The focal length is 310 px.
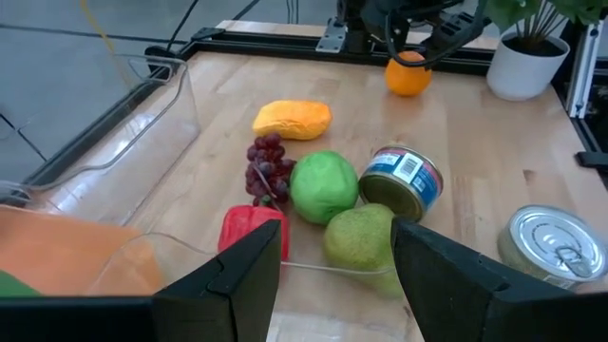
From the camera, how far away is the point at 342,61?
0.630m

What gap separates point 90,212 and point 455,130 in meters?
0.497

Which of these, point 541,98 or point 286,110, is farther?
point 541,98

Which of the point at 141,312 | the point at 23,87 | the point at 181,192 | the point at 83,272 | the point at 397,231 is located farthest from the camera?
the point at 23,87

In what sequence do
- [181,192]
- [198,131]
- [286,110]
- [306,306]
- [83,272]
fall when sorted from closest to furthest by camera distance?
1. [306,306]
2. [83,272]
3. [181,192]
4. [286,110]
5. [198,131]

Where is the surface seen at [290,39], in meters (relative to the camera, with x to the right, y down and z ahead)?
(-0.036, -0.299, 0.681)

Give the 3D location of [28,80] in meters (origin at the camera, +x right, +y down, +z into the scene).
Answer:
(-2.131, -0.719, 2.333)

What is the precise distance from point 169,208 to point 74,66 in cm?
284.9

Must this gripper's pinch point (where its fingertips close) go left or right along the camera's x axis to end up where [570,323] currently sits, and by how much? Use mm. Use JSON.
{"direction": "right", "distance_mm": 25}

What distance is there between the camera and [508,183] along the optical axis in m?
0.393

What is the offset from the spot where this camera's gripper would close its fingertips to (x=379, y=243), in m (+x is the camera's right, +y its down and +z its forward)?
(0.056, 0.044, 0.168)

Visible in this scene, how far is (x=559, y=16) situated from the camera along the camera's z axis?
17.02 inches

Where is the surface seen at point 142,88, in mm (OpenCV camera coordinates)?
(-302, -157, 562)

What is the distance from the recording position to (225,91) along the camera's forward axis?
22.59 inches

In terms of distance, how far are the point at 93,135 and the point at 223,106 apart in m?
0.207

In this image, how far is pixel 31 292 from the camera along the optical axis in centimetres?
26.5

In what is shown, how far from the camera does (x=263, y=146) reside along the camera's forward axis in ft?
1.336

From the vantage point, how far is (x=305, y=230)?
359 millimetres

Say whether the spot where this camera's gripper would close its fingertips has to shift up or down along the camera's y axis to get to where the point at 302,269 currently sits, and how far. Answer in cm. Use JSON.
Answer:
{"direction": "down", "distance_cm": 8.2}

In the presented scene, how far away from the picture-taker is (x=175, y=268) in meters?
0.333

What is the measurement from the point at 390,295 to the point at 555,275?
148 mm

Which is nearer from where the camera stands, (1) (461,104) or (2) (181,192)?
(2) (181,192)

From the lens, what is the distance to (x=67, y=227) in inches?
12.23

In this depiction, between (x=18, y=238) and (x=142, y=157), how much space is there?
165 millimetres

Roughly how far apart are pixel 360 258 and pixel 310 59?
0.487m

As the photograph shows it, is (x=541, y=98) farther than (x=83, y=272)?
Yes

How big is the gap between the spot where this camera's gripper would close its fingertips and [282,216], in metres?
0.198
